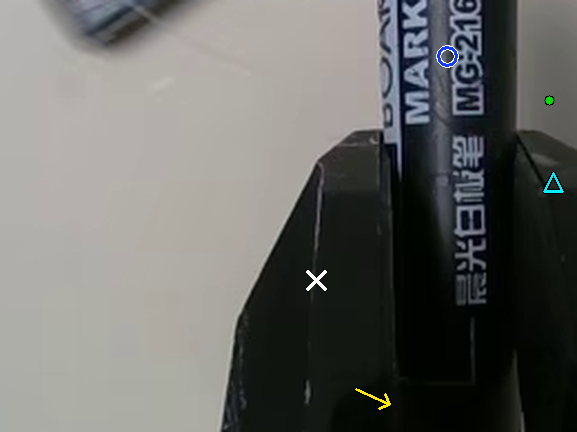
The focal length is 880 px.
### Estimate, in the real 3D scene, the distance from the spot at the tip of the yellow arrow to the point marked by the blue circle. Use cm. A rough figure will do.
4

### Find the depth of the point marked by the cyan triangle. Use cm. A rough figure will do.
10

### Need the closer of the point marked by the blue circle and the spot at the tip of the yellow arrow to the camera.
spot at the tip of the yellow arrow

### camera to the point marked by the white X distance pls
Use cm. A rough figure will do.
9

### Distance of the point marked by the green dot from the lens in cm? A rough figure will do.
21

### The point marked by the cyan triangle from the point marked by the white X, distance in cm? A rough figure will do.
3

